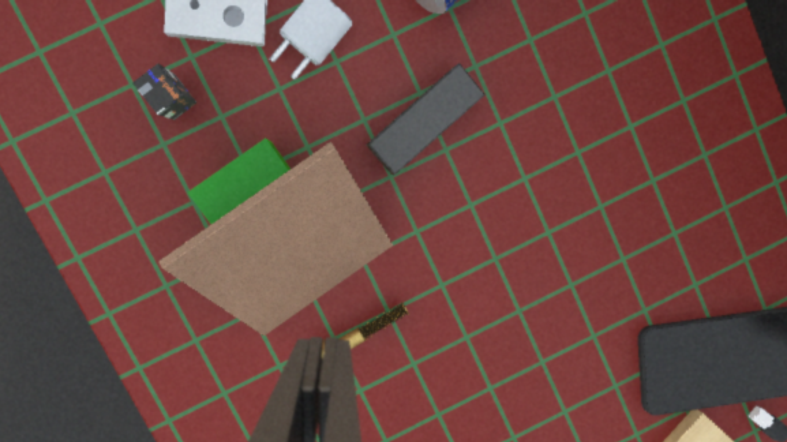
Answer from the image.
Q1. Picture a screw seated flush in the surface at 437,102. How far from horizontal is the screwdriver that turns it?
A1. 90°

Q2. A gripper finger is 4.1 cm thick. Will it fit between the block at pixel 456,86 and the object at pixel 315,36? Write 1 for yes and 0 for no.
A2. 1

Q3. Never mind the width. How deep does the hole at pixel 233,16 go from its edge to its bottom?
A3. 1.3 cm

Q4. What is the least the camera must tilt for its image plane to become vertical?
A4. 81°

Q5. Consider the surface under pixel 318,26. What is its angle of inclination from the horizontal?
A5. 0°

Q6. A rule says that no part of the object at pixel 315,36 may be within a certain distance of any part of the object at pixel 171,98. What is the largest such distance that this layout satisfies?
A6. 6.1 cm

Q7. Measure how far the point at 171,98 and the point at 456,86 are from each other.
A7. 19.8 cm

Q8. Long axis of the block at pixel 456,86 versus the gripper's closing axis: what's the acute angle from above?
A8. 43°

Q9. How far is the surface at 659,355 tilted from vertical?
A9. 90°

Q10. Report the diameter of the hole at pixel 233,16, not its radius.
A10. 1.5 cm

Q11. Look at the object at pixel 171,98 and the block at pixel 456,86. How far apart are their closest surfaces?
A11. 12.6 cm

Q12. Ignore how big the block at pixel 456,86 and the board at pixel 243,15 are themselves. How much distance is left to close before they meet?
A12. 10.2 cm

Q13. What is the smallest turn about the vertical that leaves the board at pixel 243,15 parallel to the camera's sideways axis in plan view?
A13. 5°

